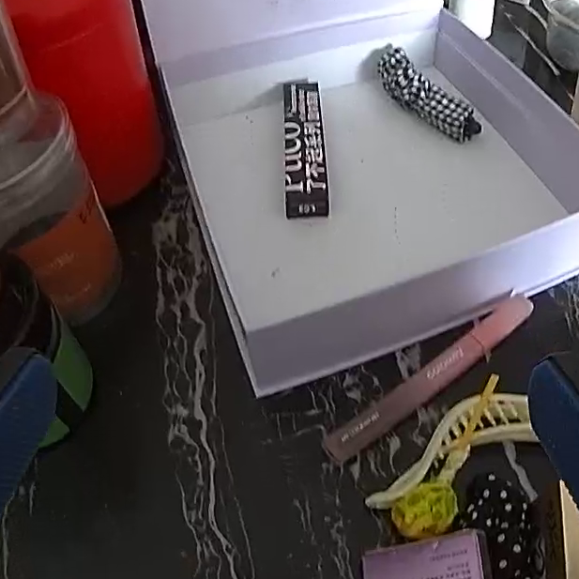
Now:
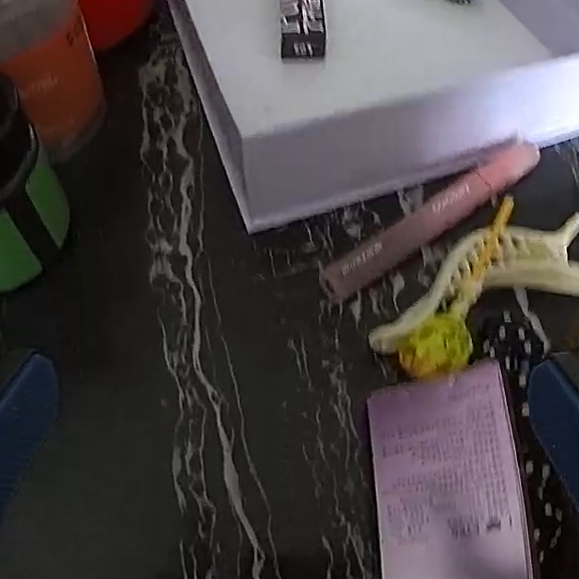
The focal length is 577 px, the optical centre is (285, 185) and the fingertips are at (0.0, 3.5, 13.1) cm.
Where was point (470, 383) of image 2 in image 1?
[451, 546]
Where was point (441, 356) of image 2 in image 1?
[427, 520]
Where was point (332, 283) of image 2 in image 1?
[333, 451]
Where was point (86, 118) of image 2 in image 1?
[103, 283]
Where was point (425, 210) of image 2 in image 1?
[421, 376]
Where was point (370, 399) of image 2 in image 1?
[364, 557]
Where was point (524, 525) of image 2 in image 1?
out of view
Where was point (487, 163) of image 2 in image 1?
[482, 320]
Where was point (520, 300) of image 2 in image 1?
[508, 453]
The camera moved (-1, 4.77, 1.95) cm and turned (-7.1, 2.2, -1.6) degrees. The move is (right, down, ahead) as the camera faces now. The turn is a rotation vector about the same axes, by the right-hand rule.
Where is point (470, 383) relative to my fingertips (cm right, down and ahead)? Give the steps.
Same point in image 1: (451, 546)
Lens distortion: too large to triangulate
Depth by eye ≈ 17.6 cm
Right of the camera ≈ 6.1 cm
Down from the camera ≈ 6.5 cm
Offset = (right, down, depth) - fingertips = (6.1, 6.5, 17.6) - (0.0, 3.5, 13.1) = (6.1, 3.0, 4.5) cm
Between the fingers? no
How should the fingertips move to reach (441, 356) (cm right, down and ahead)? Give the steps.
Same point in image 1: (427, 520)
Lens distortion: too large to triangulate
Depth by eye ≈ 19.3 cm
Right of the camera ≈ 5.5 cm
Down from the camera ≈ 6.0 cm
Offset = (right, down, depth) - fingertips = (5.5, 6.0, 19.3) - (0.0, 3.5, 13.1) = (5.5, 2.5, 6.2) cm
Between the fingers? no
